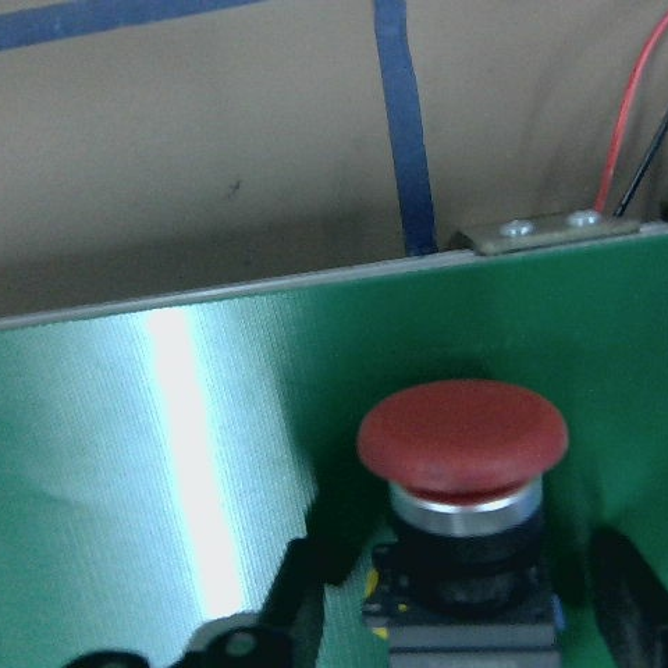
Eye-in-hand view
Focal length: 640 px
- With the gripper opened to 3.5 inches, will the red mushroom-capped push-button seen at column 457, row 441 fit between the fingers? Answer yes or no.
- Yes.
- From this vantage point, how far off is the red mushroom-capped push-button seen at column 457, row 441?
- Its depth is about 4.5 inches.
